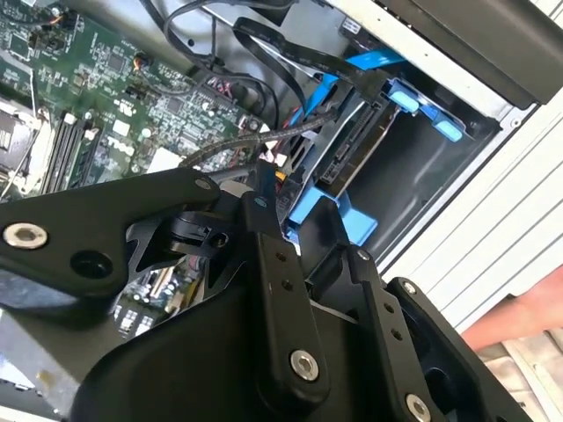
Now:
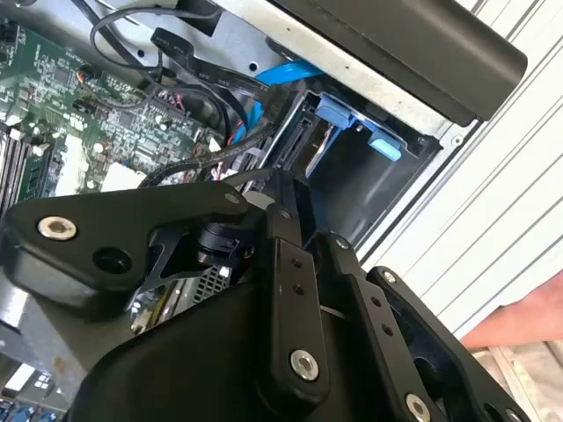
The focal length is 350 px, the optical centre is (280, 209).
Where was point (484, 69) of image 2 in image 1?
[546, 58]
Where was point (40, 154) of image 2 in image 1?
[91, 138]
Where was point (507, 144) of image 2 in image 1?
[530, 136]
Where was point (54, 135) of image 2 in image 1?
[103, 120]
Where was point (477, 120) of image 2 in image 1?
[535, 104]
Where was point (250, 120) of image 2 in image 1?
[307, 105]
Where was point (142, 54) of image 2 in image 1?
[191, 44]
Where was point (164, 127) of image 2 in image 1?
[211, 113]
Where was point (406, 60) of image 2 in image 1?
[479, 49]
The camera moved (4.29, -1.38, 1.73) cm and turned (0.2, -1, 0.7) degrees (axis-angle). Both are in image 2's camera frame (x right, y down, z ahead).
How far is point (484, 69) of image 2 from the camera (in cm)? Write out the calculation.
Match in image 1: (546, 58)
Lens distortion: small
With the camera's turn undone = (546, 58) rotated by (-0.2, 1, -0.7) degrees = (553, 54)
Parallax in x = 553 - 484 = 69 px
Pixels from centre = 553 - 280 = 273 px
Depth = (focal length * move right - pixels from centre * move ahead) / parallax = (350 * 4.29 - 273 * 1.73) / 69 = (1501.5 - 472.29) / 69 = 1029.21 / 69 = 14.9 cm
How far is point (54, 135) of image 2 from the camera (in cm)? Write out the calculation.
Match in image 1: (103, 120)
Lens distortion: small
With the camera's turn undone = (103, 120) rotated by (-0.2, 1, -0.7) degrees = (110, 124)
Parallax in x = 110 - 54 = 56 px
Pixels from centre = 110 - 280 = -170 px
Depth = (focal length * move right - pixels from centre * move ahead) / parallax = (350 * 4.29 - (-170) * 1.73) / 56 = (1501.5 - (-294.1)) / 56 = 1795.6 / 56 = 32.1 cm
